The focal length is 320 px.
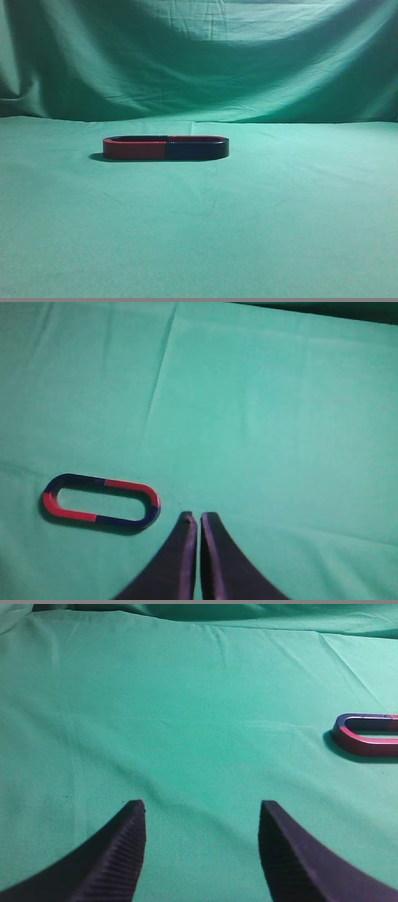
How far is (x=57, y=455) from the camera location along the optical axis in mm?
487

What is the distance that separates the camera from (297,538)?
44.9 centimetres

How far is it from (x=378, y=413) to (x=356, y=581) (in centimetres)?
24.8

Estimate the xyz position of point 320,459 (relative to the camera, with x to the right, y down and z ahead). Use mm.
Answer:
(180, 13, 476)

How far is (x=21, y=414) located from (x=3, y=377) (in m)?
0.079

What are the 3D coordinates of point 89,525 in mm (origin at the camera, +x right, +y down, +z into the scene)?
(-151, 103, 448)

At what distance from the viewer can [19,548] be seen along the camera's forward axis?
43.7 centimetres

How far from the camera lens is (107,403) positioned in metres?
0.511

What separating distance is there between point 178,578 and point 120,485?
39.8 cm

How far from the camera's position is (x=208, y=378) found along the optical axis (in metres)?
0.517

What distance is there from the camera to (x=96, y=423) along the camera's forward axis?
0.502 metres

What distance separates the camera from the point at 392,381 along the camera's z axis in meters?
0.502

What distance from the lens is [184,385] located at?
51.6 cm

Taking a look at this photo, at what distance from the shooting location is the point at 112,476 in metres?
0.475

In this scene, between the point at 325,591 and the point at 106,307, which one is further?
the point at 106,307

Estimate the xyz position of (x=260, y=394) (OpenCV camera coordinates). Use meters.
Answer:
(0.097, -0.090, 0.507)

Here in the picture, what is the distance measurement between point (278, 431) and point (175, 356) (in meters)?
0.211

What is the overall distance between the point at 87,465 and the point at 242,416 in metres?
0.249

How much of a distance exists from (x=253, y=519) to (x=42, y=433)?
0.346 meters

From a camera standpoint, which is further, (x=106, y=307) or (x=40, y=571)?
(x=106, y=307)
